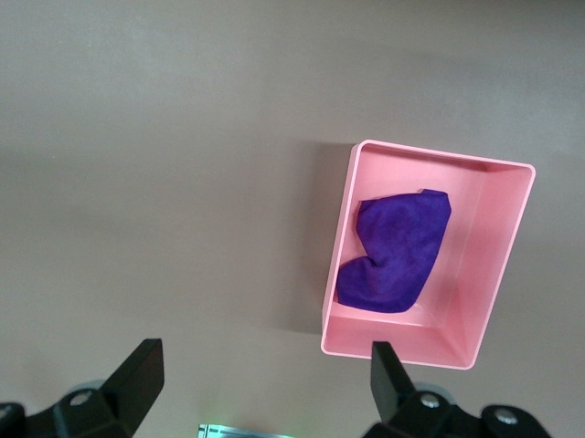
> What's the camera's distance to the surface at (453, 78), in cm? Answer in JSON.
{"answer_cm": 52.9}
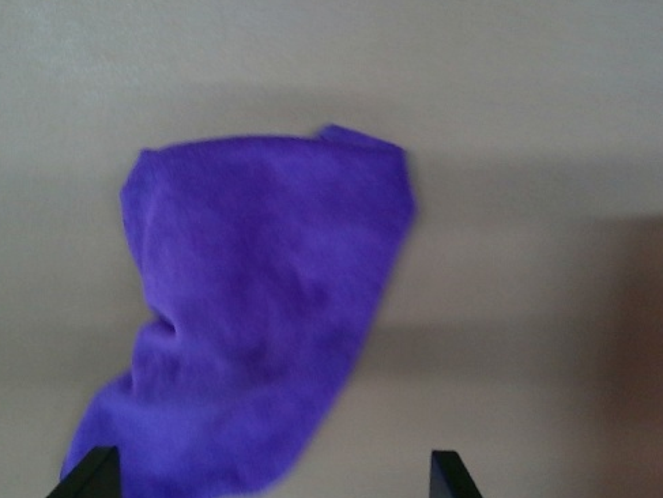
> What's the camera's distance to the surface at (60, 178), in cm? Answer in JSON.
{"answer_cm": 26.3}
